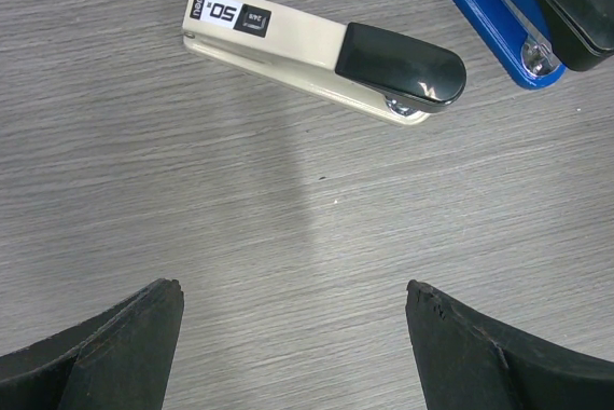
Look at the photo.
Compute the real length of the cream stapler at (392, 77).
A ruler laid along the cream stapler at (392, 77) would read about 139 millimetres.
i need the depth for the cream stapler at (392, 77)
The distance from the camera to the cream stapler at (392, 77) is 203 millimetres.
